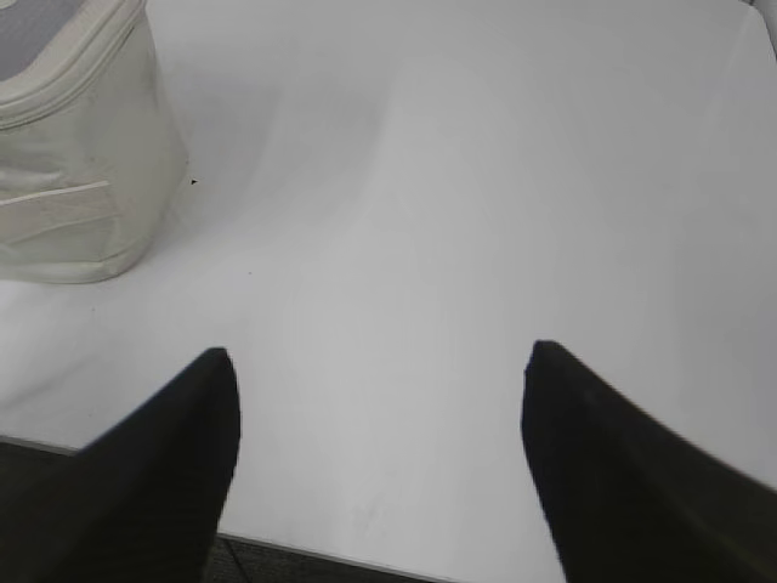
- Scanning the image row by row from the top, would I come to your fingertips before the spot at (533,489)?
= yes
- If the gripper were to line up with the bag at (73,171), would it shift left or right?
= left
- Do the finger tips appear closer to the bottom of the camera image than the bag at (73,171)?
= yes
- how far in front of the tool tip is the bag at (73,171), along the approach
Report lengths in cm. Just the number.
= 19.8
